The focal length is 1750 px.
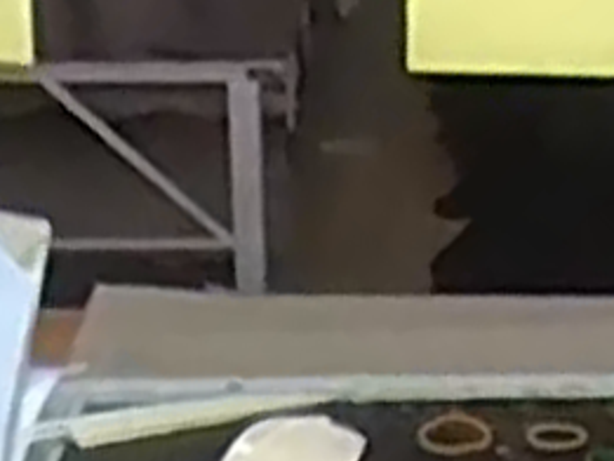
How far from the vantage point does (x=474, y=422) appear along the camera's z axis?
2.944 ft

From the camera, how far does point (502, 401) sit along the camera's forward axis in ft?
3.052

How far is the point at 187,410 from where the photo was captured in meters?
0.910

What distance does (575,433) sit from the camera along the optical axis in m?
0.879

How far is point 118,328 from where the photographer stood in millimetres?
2149

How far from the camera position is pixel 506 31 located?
0.889 meters
